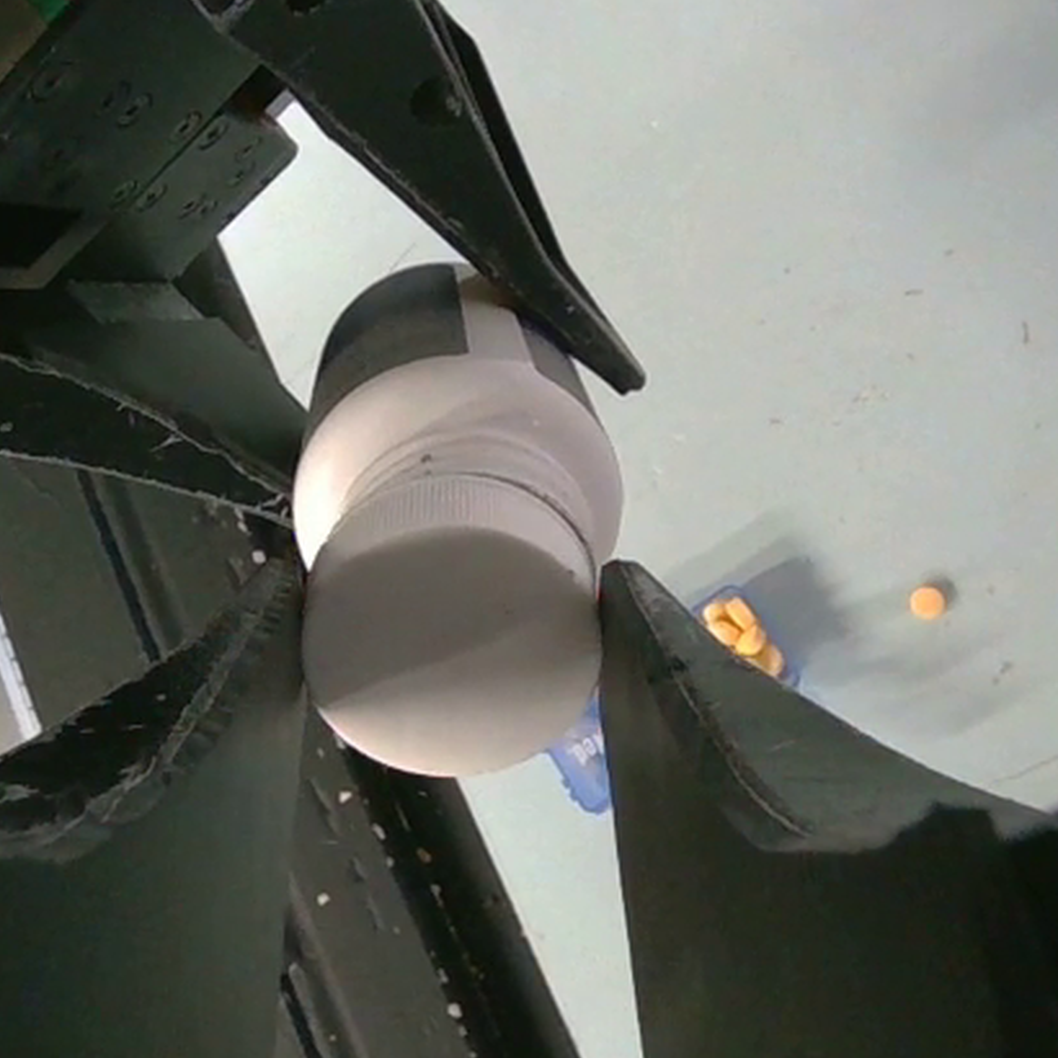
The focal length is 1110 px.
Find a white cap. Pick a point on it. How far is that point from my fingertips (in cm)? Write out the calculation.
Where the fingertips would meet: at (456, 581), depth ≈ 14.9 cm
White cap: at (447, 623), depth ≈ 13.6 cm
Ahead = object depth - fingertip depth = 13.6 - 14.9 = -1.3 cm
Right of the fingertips ≈ -0.1 cm
Down from the fingertips ≈ 0.4 cm
Distance = √(ahead² + right² + down²) = √((-1.3)² + (-0.1)² + 0.4²) = 1.4 cm
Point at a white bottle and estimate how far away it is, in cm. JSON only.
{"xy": [455, 494], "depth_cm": 13.6}
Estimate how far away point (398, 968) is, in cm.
39.8
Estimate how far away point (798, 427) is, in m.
0.380
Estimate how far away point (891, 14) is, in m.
0.385
